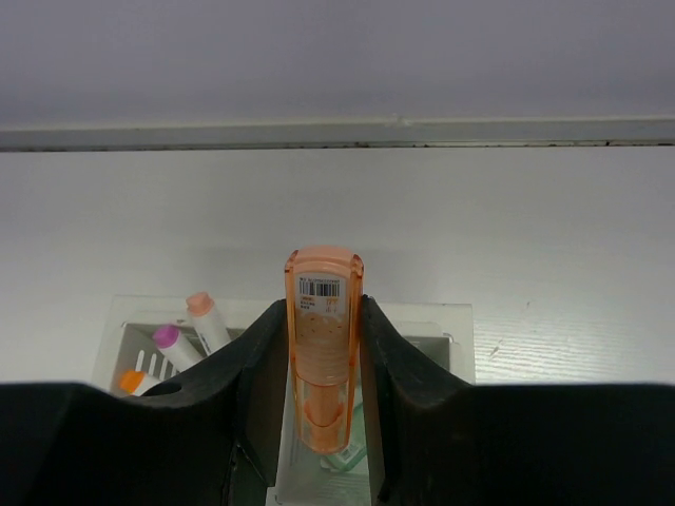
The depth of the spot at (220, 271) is 36.5 cm.
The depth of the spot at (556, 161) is 36.7 cm.
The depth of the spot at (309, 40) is 35.1 cm.
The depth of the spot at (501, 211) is 35.3 cm.
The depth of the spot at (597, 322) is 30.8 cm.
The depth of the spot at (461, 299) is 32.8 cm.
